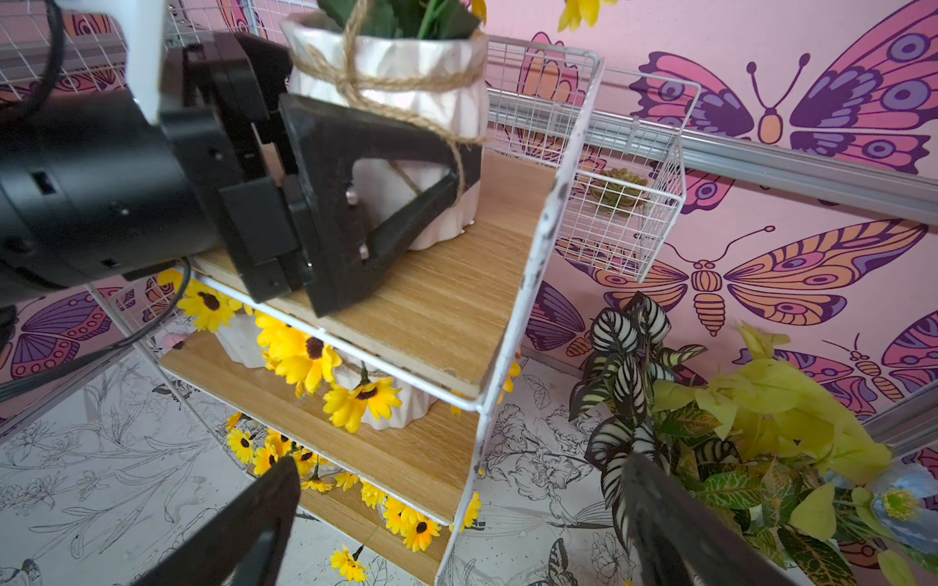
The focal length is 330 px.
(1) How big is the gap between the gripper tips and the shelves seen at column 458, row 284?
Solution: ~7.5cm
(2) In the direction the fingers point, how far is the top pot seen at column 406, row 54 ahead of the jaws?
Solution: ~6.6cm
(3) I need to line up with the top pot seen at column 406, row 54. How far sideways?
Solution: 1.9cm to the left
